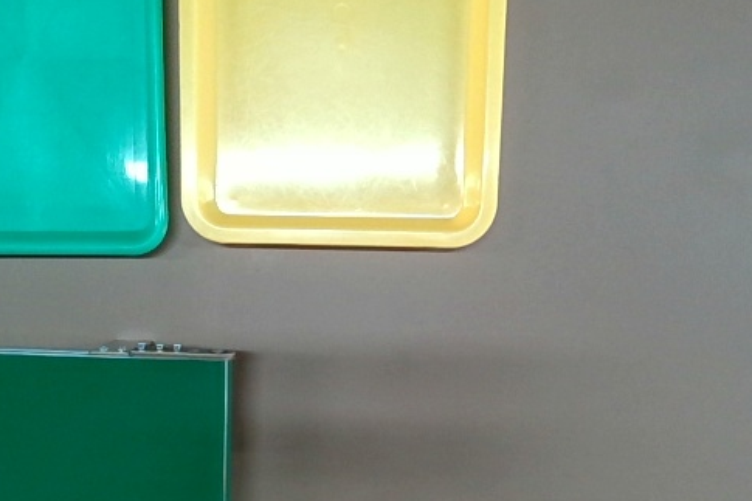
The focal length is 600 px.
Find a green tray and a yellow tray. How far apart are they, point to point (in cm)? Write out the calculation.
Green tray: at (14, 73), depth ≈ 51.8 cm
Yellow tray: at (341, 65), depth ≈ 51.2 cm
Difference across the image ≈ 28.5 cm
Depth difference = 51.8 - 51.2 = 0.6 cm
Straight-line distance = √(difference across the image² + depth difference²) = √(28.5² + 0.6²) = 28.5 cm
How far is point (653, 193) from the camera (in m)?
0.52
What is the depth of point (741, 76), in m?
0.51
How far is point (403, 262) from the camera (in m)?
0.53
